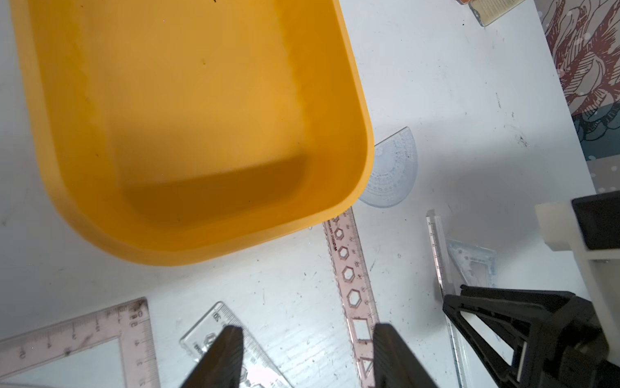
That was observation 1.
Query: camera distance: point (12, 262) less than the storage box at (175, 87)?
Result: yep
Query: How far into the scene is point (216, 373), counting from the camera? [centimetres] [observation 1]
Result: 7.3
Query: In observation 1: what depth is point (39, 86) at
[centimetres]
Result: 10.6
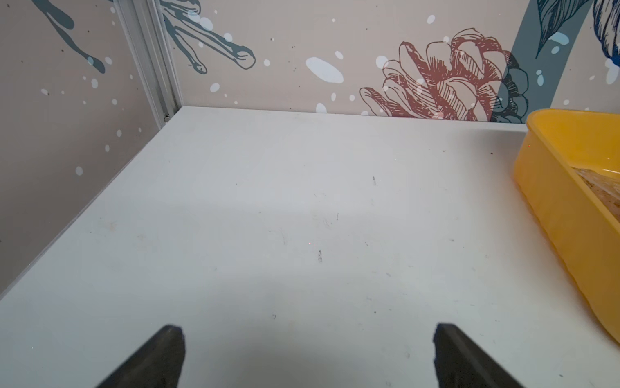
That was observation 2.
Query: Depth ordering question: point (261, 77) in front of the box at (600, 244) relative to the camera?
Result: nope
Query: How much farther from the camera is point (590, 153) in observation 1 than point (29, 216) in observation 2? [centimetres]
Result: 26.5
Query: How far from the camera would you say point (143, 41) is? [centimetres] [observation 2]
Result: 40.2
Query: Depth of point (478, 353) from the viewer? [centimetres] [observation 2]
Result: 8.0
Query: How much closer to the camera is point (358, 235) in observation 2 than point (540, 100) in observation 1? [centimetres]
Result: 17.9
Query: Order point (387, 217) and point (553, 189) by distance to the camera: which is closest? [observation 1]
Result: point (387, 217)
